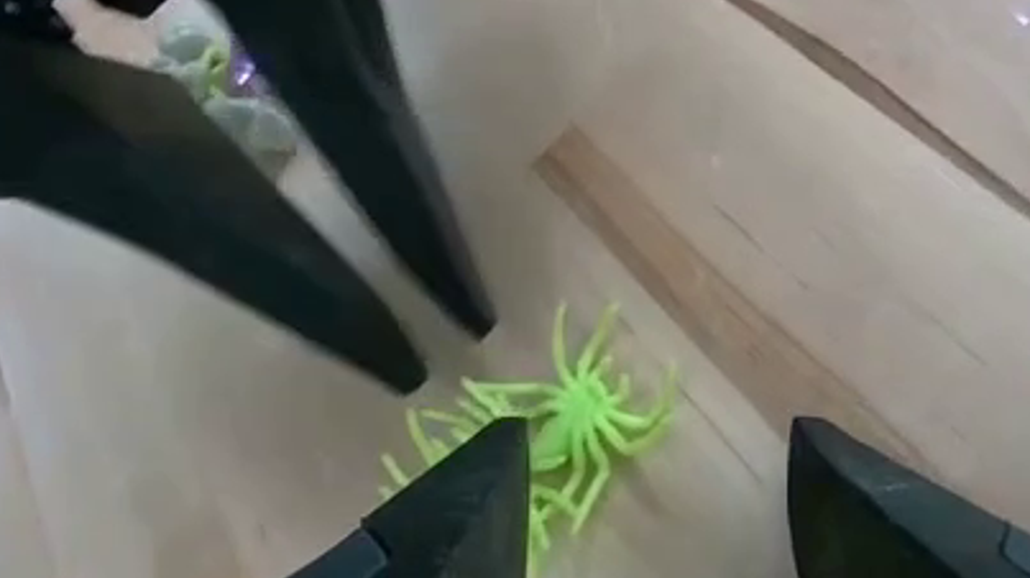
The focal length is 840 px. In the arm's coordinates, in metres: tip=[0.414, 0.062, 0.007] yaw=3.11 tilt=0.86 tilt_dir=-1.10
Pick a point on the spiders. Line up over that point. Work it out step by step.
Spiders: pixel (566, 413)
Where the gripper would land: (707, 478)
Gap right in the image: about -0.022 m
Gap up in the image: about 0.011 m
Image right, in the arm's axes = (cos(yaw), sin(yaw)) = (cos(3.11), sin(3.11)) = (-1.000, 0.032)
Image up, in the arm's axes = (-sin(yaw), cos(yaw)) = (-0.032, -1.000)
Move = gap right * image right + gap up * image up = -0.022 * (-1.000, 0.032) + 0.011 * (-0.032, -1.000) = (0.022, -0.012) m
New position = tip + move = (0.414, 0.062) + (0.022, -0.012) = (0.436, 0.050) m
Length of the move = sqrt(0.022^2 + (-0.012)^2) = 0.025 m
Lined up before the move (within 0.02 m)? 0.025 >= 0.02, so no
